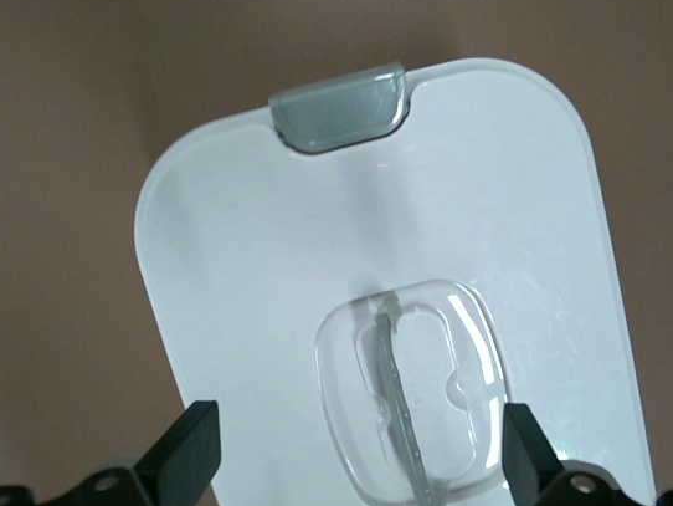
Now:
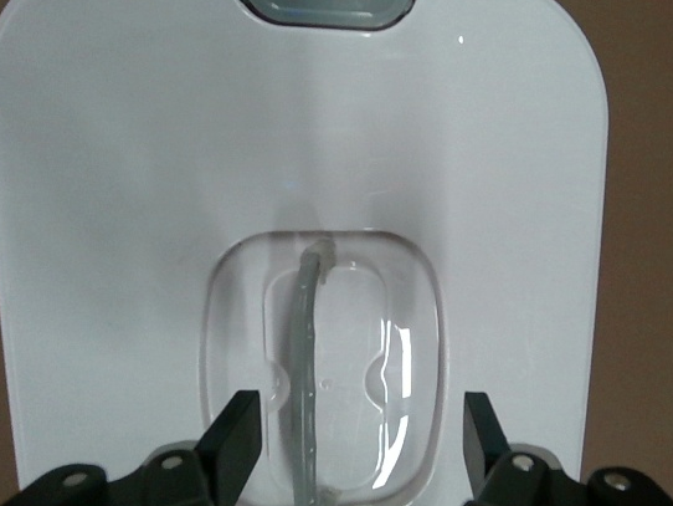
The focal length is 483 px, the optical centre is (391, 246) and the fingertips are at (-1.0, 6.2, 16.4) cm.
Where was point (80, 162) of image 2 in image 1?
[209, 288]
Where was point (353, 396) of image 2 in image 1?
[440, 407]
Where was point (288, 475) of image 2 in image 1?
[405, 475]
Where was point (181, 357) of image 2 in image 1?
[308, 405]
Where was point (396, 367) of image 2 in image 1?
[468, 377]
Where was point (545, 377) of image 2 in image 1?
[590, 359]
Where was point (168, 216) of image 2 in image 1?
[275, 309]
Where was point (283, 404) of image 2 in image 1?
[389, 424]
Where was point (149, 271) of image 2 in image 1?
[272, 350]
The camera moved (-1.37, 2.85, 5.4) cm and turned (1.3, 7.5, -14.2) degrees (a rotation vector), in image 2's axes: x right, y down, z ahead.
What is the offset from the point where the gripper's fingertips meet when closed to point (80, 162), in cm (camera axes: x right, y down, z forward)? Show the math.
Match in image 1: (209, 288)
Lens distortion: small
Without the rotation = (209, 288) rotated by (-1.3, -7.5, 14.2) degrees = (126, 245)
Disparity in y = 245 − 162 = 83 px
Pixels from centre = 245 − 246 = -1 px
Depth = (focal length × move down − pixels from centre × move ahead) ÷ disparity = (483 × 2.85 − (-1) × 5.4) ÷ 83 = (1376.55 − (-5.4)) ÷ 83 = 1381.95 ÷ 83 = 16.7 cm
Right of the camera = (x − centre x) × depth ÷ focal length = (80 − 391) × 16.7 ÷ 483 = -10.8 cm
Down from the camera = (y − centre y) × depth ÷ focal length = (162 − 246) × 16.7 ÷ 483 = -2.9 cm
From the fingertips = (right, down, depth) − fingertips = (-10.8, -2.9, 16.7) − (-1.0, 6.2, 16.4) = (-9.8, -9.1, 0.3) cm
If I closed now, would that point be between the fingertips? no
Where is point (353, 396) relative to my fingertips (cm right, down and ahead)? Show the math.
Match in image 1: (440, 407)
Lens distortion: small
Without the rotation = (440, 407) rotated by (-1.3, -7.5, 14.2) degrees = (335, 419)
Disparity in y = 419 − 396 = 23 px
Pixels from centre = 419 − 246 = 173 px
Depth = (focal length × move down − pixels from centre × move ahead) ÷ disparity = (483 × 2.85 − 173 × 5.4) ÷ 23 = (1376.55 − 934.2) ÷ 23 = 442.35 ÷ 23 = 19.2 cm
Right of the camera = (x − centre x) × depth ÷ focal length = (353 − 391) × 19.2 ÷ 483 = -1.5 cm
Down from the camera = (y − centre y) × depth ÷ focal length = (396 − 246) × 19.2 ÷ 483 = 6.0 cm
From the fingertips = (right, down, depth) − fingertips = (-1.5, 6.0, 19.2) − (-1.0, 6.2, 16.4) = (-0.5, -0.2, 2.8) cm
If I closed now, would that point be between the fingertips? no
